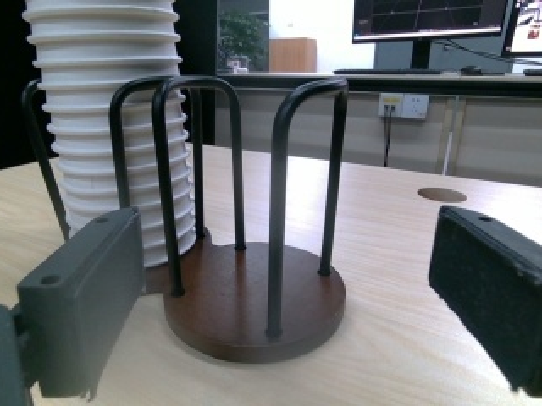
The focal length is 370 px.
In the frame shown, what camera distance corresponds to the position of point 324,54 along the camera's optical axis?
15.033 ft

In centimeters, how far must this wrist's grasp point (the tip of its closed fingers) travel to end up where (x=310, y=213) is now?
25.1

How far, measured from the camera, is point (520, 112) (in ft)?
4.142

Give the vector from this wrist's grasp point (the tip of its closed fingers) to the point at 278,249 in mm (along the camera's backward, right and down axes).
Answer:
(-49, -1, 14)

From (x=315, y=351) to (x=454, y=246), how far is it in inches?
4.63

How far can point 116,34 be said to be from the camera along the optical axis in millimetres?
187

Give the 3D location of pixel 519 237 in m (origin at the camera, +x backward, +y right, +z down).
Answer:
(-0.082, 0.054, 0.008)

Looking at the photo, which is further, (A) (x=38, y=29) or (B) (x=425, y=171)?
(B) (x=425, y=171)

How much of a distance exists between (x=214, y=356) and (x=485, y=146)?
143.8 cm

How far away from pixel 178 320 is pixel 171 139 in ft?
0.353

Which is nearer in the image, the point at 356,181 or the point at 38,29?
the point at 38,29

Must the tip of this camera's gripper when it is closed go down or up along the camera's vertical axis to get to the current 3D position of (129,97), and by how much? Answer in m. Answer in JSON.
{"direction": "up", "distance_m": 0.065}

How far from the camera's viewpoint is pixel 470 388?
16.7 centimetres

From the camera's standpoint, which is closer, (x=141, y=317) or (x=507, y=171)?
(x=141, y=317)

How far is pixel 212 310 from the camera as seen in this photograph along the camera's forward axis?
199 mm

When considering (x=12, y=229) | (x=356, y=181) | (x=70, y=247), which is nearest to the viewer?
(x=70, y=247)

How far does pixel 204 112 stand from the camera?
1401 millimetres

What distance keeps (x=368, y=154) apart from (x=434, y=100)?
31.2 cm

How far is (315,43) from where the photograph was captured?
4.577 meters

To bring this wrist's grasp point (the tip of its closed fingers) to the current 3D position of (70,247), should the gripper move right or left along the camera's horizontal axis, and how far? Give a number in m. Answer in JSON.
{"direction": "left", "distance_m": 0.046}

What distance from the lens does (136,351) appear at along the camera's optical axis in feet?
0.607

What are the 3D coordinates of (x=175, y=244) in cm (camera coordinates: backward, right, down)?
(-20.2, -5.3, 2.3)

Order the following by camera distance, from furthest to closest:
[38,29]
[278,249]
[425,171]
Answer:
[425,171] → [38,29] → [278,249]

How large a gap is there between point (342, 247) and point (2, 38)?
128.6 cm

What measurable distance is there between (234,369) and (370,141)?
1.445 metres

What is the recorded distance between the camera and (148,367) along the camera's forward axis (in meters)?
0.174

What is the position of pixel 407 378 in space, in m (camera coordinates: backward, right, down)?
(-0.172, 0.063, 0.081)
